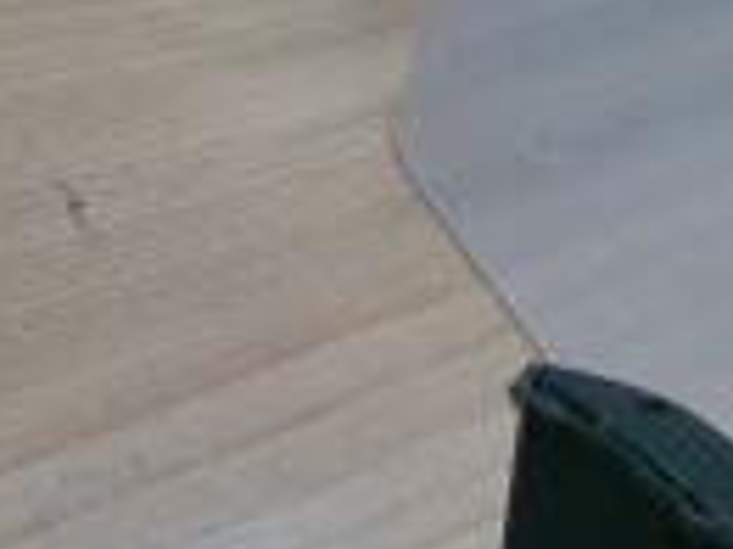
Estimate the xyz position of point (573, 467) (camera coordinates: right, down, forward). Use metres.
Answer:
(0.015, 0.015, 0.099)

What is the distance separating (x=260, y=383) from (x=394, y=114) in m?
0.060

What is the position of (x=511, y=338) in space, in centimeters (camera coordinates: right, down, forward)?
(2.2, 1.1, 20.9)

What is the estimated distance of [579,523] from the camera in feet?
0.322

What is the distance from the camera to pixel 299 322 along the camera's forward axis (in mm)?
201

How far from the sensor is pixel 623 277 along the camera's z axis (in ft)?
0.630

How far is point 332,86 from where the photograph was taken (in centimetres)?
23.5

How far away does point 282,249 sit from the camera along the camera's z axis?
209 mm

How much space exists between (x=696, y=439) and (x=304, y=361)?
4.23 inches

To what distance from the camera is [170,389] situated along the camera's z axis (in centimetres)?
18.8

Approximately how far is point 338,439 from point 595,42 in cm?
6.7

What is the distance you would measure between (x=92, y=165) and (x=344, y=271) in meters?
0.047

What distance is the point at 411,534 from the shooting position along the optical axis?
18.3cm

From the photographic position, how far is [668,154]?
0.583ft

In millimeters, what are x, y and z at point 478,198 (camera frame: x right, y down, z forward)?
(17, -12, 213)

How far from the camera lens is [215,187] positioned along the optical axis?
0.215m

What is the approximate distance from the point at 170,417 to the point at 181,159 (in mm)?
53
